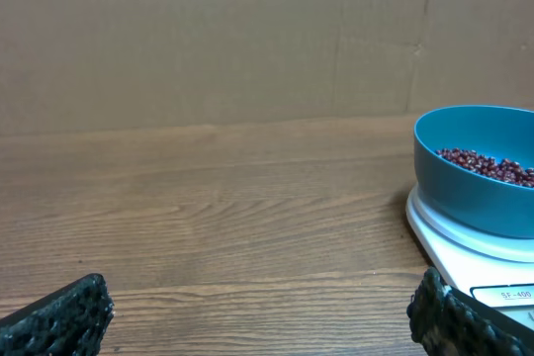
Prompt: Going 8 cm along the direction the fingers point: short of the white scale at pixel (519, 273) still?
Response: Yes

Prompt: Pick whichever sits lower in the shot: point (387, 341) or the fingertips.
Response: Point (387, 341)

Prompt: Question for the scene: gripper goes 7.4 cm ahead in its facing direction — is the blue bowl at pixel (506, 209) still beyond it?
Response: Yes

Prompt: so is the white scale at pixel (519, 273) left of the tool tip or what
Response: No

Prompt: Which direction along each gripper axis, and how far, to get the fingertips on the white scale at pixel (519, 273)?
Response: Right by 21.0 cm, down by 11.4 cm, forward by 13.3 cm

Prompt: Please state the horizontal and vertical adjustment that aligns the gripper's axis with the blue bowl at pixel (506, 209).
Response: Right by 18.4 cm, down by 5.6 cm

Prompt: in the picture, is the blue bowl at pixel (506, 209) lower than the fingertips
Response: No

